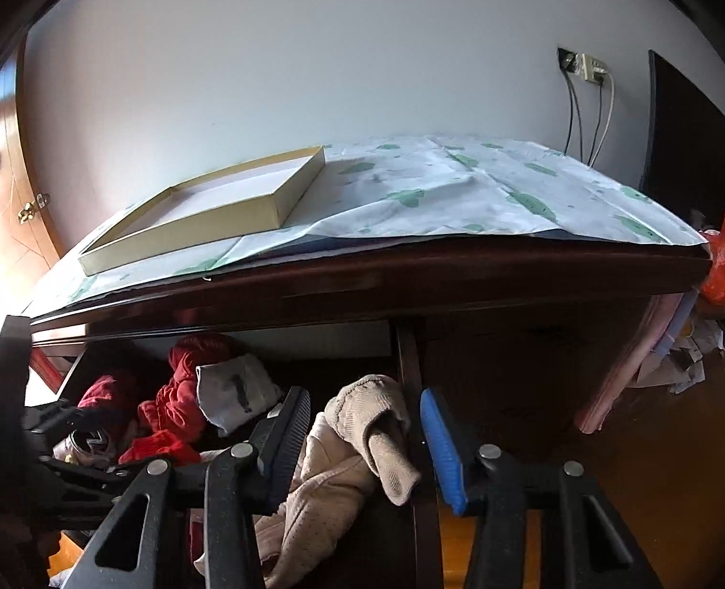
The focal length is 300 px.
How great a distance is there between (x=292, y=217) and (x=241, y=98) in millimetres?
557

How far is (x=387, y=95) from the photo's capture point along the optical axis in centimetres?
56.7

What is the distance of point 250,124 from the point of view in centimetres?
59.7

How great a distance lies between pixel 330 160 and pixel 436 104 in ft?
1.096

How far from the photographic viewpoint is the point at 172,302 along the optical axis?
0.178 meters

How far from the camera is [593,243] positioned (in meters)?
0.161

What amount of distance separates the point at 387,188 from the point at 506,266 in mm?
170

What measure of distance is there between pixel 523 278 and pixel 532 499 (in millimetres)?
140

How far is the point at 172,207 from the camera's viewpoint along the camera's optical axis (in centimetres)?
41.7

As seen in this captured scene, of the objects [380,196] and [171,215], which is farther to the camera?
[171,215]

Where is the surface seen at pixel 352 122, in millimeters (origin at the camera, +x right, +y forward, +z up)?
(-22, 608, 403)

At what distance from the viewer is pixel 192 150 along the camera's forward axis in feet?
2.026

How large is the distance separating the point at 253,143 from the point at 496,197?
2.031 ft

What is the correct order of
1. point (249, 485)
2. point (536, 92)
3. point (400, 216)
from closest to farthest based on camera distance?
point (249, 485) → point (400, 216) → point (536, 92)

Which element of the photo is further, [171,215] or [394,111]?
[394,111]

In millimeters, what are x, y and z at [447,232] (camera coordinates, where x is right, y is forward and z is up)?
(51, 171, 38)

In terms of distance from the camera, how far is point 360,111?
0.591 m

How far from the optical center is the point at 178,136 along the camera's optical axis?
588mm

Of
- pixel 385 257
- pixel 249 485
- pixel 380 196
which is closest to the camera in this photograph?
pixel 249 485

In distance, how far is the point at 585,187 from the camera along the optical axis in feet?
0.952

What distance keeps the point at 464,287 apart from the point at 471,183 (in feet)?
0.499

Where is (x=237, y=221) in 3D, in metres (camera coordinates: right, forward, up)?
(-0.098, 0.215, 0.059)

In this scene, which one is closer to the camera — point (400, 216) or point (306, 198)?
point (400, 216)
